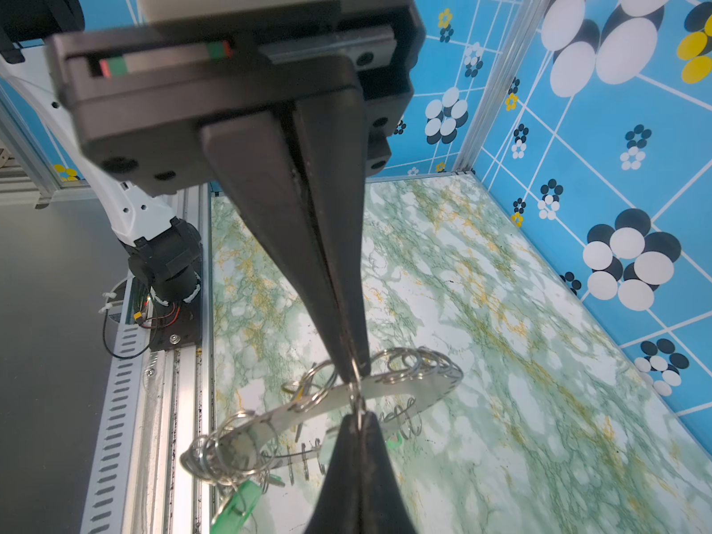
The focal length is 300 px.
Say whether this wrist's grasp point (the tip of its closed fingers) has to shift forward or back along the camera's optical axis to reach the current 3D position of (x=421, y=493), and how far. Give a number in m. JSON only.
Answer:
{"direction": "forward", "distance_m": 0.298}

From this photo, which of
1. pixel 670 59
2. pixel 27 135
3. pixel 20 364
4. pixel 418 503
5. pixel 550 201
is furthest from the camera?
pixel 550 201

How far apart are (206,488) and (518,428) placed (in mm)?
434

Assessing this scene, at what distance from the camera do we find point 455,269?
24.97 inches

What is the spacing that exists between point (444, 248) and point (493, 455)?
374 mm

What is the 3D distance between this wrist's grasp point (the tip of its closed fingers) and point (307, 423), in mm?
292

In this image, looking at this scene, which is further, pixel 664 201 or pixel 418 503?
pixel 664 201

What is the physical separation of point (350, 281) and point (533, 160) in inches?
31.63

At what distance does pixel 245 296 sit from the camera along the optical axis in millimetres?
529

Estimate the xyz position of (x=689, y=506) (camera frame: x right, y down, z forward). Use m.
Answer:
(0.466, 0.315, 0.424)

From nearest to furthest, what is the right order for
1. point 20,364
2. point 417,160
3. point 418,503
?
point 418,503, point 20,364, point 417,160

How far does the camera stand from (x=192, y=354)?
0.456 meters

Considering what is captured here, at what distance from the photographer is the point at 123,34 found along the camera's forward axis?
7.3 cm

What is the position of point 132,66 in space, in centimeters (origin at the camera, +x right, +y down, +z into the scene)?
(-5.6, -4.7, 7.3)

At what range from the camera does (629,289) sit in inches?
22.55

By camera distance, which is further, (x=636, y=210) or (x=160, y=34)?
(x=636, y=210)

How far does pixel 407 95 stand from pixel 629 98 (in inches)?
26.51

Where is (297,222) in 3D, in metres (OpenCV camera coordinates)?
(-0.016, -0.012, 0.085)

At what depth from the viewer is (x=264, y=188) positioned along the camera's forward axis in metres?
0.081

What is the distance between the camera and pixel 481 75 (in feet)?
2.438

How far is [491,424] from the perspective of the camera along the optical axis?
0.457 meters

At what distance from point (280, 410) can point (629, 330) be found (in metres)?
0.725

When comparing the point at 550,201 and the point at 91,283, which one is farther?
the point at 550,201

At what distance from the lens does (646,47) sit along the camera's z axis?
1.635ft

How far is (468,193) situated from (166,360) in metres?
0.758

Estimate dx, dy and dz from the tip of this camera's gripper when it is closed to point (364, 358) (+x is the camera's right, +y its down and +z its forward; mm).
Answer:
(4, -20, 5)

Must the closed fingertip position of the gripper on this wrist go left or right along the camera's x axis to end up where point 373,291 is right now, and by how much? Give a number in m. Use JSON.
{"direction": "right", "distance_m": 0.036}
